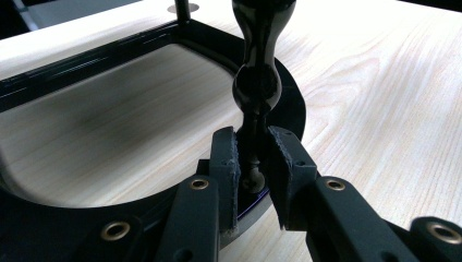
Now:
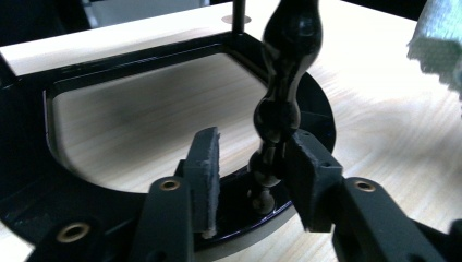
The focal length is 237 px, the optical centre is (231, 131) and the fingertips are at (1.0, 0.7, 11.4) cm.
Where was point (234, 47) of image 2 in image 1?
[184, 36]
